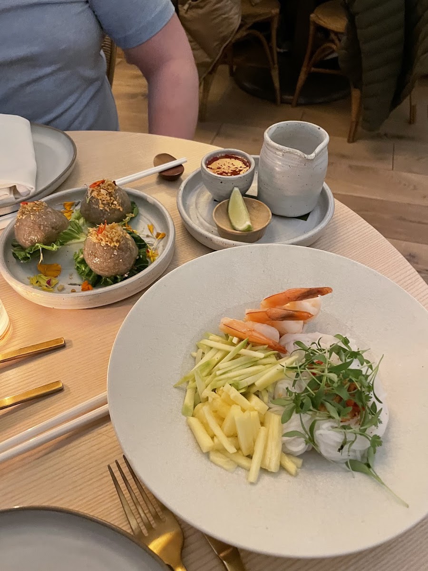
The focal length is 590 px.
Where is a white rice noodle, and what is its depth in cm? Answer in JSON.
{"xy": [328, 426], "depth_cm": 43.2}
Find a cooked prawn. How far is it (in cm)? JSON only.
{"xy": [294, 296], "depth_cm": 49.1}
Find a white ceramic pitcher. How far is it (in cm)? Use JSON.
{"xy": [293, 166], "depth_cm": 60.4}
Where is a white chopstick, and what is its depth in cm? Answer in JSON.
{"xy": [150, 172], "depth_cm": 66.8}
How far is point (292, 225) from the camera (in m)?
0.644
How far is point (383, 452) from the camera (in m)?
0.428
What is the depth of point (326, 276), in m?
0.531
